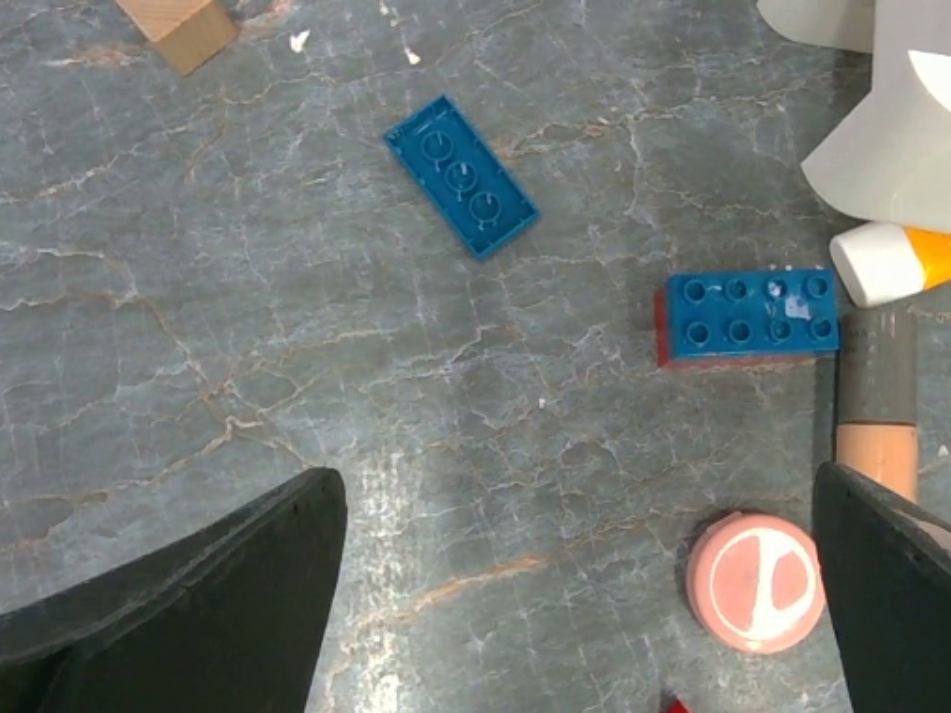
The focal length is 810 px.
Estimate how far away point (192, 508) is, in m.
0.318
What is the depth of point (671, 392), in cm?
34.1
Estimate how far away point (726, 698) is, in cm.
33.1
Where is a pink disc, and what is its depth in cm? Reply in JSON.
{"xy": [752, 574], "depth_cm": 32.0}
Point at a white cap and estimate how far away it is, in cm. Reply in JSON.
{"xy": [874, 258], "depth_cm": 33.5}
